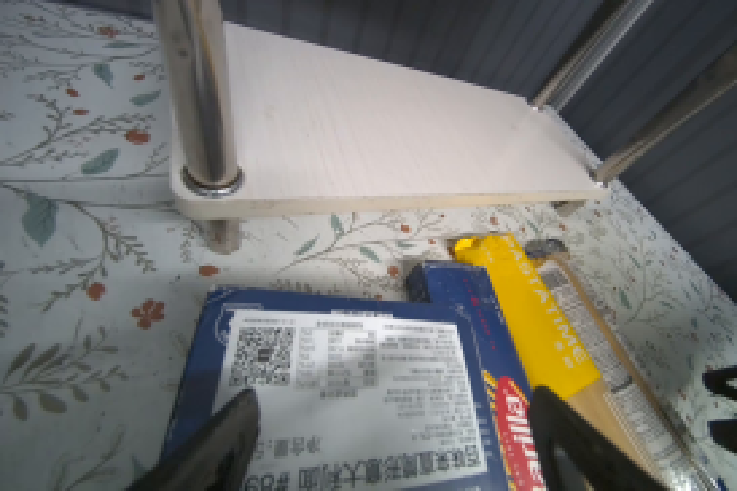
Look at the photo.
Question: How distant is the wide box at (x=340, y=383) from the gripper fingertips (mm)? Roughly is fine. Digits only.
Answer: 33

